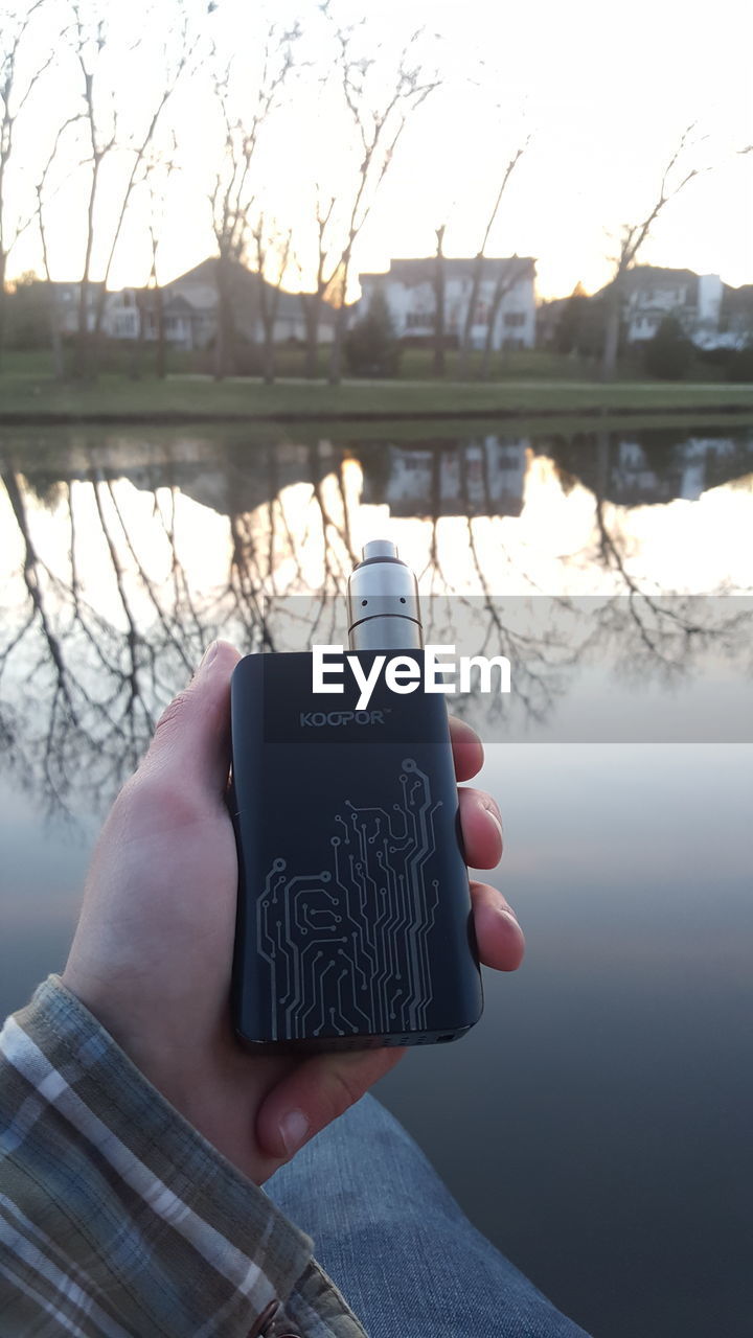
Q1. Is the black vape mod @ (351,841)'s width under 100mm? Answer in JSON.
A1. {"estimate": true}

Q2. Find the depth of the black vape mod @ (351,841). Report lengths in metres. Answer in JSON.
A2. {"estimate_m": 0.281}

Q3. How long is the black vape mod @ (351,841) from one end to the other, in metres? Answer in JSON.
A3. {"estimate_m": 0.114}

